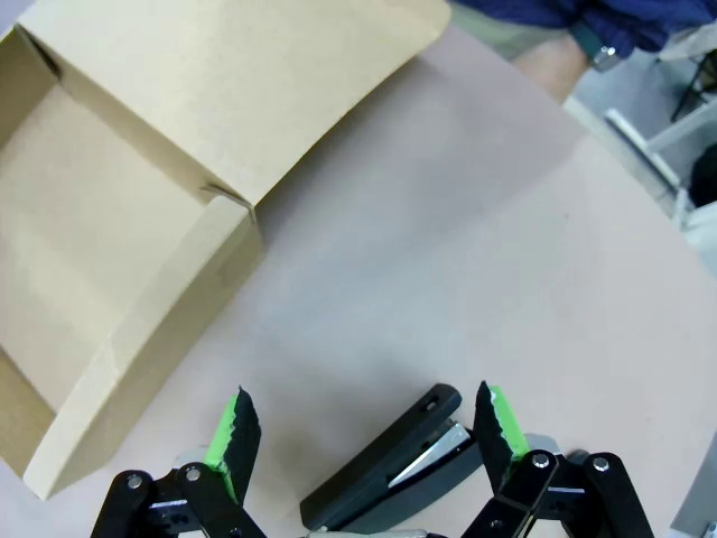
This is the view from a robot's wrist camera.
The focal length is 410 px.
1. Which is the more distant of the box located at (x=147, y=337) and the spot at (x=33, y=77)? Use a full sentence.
Of the pair the box located at (x=147, y=337) and the spot at (x=33, y=77), the one farther out is the spot at (x=33, y=77).
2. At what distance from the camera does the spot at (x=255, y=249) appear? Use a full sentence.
The picture puts the spot at (x=255, y=249) at a depth of 8.8 inches.
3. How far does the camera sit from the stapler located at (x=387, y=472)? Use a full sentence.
The stapler located at (x=387, y=472) lies at roughly 8.6 inches from the camera.
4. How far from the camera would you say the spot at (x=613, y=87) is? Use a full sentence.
The distance between the lens and the spot at (x=613, y=87) is 48.5 inches.
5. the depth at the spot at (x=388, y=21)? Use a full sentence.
The picture puts the spot at (x=388, y=21) at a depth of 8.8 inches.
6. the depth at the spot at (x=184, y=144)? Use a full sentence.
The camera sees the spot at (x=184, y=144) at a depth of 6.7 inches.
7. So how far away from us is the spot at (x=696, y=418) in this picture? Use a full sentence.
In camera coordinates, the spot at (x=696, y=418) has a depth of 11.4 inches.
